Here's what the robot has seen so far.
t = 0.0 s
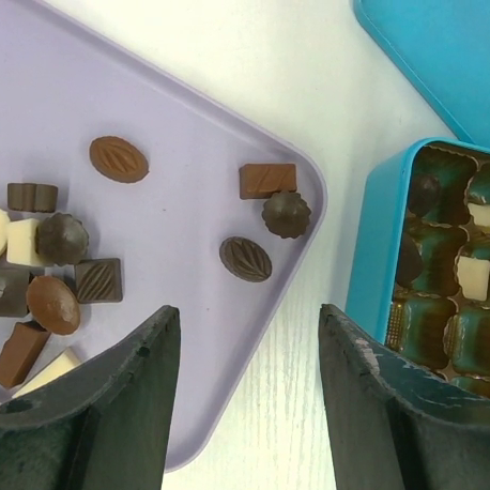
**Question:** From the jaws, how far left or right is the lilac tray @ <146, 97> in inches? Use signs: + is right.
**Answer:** -2.6

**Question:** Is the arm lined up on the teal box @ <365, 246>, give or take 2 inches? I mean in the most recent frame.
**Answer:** no

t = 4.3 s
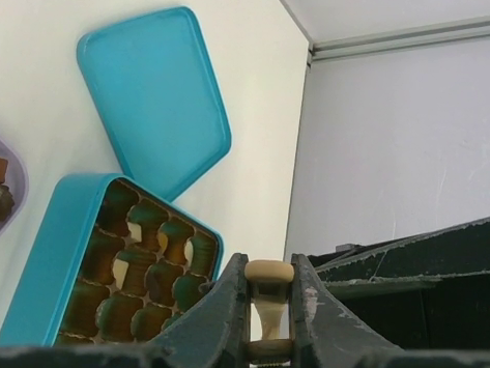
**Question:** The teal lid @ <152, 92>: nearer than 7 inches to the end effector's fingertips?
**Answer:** no

